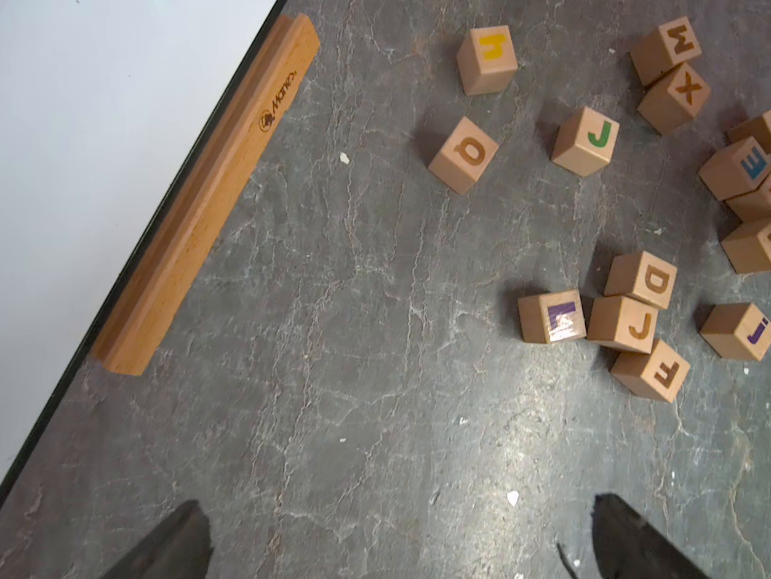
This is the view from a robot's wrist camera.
**How broad is the light-wood letter block at (x=464, y=156)?
A) 0.053 m
B) 0.029 m**
B

**What depth does the camera see the whiteboard at?
A) 0.137 m
B) 0.196 m**
A

